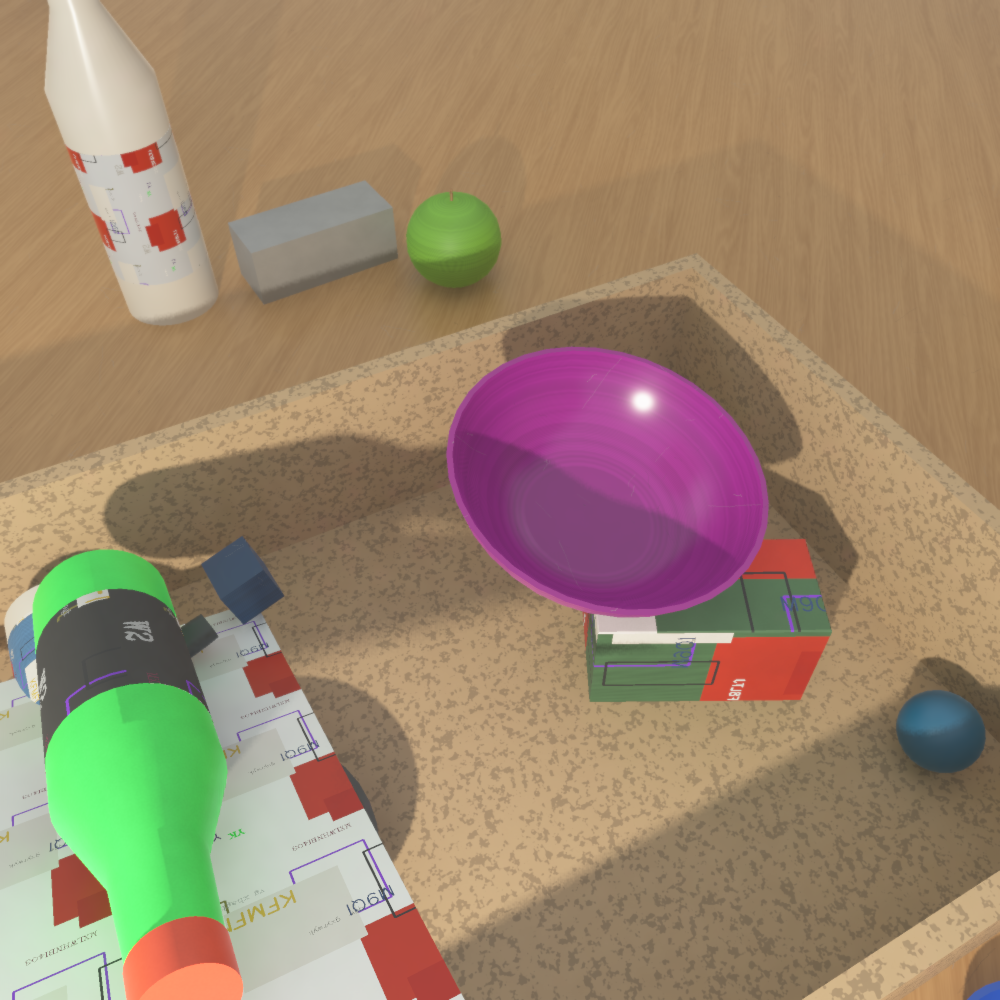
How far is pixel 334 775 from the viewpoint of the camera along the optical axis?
371mm

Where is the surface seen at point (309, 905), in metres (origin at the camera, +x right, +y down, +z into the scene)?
(-0.065, 0.139, 0.312)

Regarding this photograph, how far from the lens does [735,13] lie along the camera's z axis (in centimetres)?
118.3

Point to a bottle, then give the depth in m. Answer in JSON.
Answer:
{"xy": [135, 769], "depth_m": 0.303}

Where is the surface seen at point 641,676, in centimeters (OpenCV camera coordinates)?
(7.8, 9.7, 50.0)

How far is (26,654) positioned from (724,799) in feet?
1.204

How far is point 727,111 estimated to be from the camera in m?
1.003

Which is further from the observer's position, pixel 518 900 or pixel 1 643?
pixel 1 643

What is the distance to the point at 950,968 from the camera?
43.0 cm

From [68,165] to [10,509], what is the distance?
0.610m

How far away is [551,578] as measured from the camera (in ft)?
1.551

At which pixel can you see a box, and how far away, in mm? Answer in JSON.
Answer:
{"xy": [718, 639], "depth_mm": 472}

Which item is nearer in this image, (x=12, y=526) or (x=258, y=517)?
(x=12, y=526)

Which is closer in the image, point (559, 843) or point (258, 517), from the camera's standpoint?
point (559, 843)

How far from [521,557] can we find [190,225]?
43.6 cm

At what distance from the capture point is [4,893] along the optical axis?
13.08 inches

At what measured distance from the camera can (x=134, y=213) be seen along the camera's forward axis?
0.686m

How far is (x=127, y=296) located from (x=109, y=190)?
0.338 ft

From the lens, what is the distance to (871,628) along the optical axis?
552 millimetres
